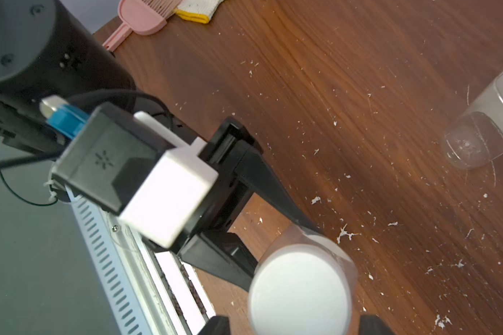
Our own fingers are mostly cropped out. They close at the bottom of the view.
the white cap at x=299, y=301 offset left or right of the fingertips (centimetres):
right by 0.5
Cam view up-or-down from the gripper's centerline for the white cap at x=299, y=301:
up
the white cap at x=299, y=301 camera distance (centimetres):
8.6
